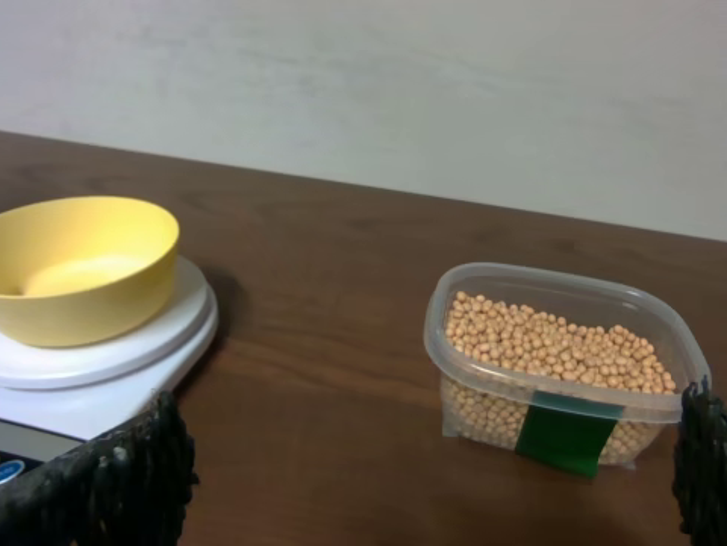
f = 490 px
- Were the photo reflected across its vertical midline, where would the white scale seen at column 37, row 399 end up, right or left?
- right
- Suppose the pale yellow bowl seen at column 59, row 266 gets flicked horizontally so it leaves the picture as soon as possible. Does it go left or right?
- left
